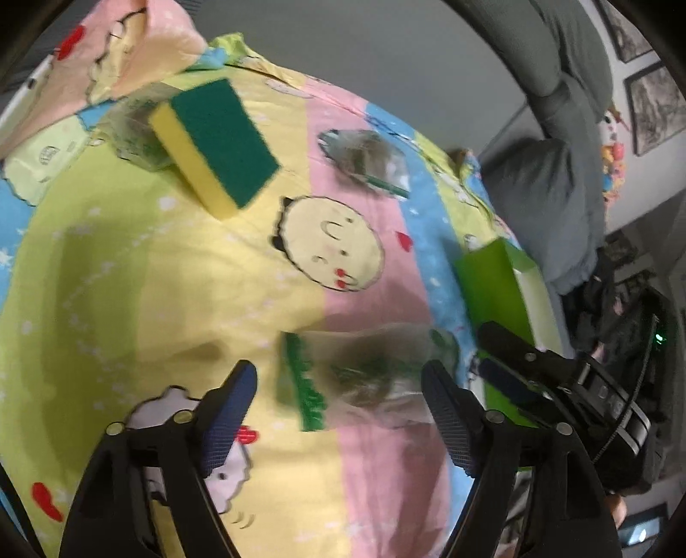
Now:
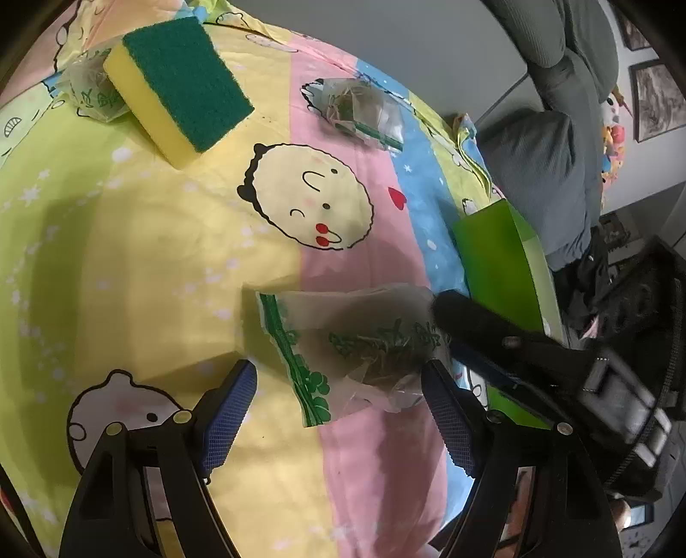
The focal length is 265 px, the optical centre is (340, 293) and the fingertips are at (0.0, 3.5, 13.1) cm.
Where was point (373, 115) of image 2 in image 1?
[382, 168]
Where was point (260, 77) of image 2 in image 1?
[282, 128]
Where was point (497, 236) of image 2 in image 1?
[495, 269]
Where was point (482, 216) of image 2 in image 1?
[482, 252]
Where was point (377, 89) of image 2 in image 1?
[385, 139]
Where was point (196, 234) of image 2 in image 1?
[239, 278]
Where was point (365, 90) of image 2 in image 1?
[375, 144]
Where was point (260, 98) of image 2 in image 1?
[283, 152]
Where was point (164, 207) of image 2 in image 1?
[211, 254]
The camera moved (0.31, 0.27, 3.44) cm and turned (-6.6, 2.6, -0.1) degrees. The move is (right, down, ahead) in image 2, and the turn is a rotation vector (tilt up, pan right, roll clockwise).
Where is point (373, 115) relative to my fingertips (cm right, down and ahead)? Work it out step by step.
In image 1: (382, 168)
Lens distortion: too large to triangulate
Depth: about 18.4 cm
Right of the camera: about 2.8 cm
Down from the camera: about -14.9 cm
Offset = (right, down, depth) - fingertips = (2.8, -14.9, 18.4) - (0.0, 3.5, 13.1) = (2.8, -18.4, 5.3) cm
Would closing now pinch that exact spot? no
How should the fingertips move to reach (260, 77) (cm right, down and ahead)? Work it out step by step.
In image 1: (282, 128)
Lens distortion: too large to triangulate
Depth: about 18.7 cm
Right of the camera: about -7.9 cm
Down from the camera: about -21.3 cm
Offset = (right, down, depth) - fingertips = (-7.9, -21.3, 18.7) - (0.0, 3.5, 13.1) = (-7.9, -24.8, 5.6) cm
Would closing now pinch that exact spot? no
